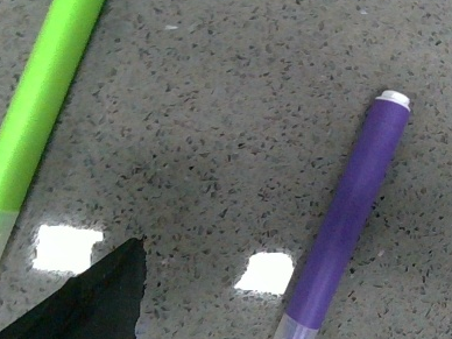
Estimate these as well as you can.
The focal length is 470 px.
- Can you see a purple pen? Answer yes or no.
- yes
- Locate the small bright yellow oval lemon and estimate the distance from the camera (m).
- small bright yellow oval lemon not found
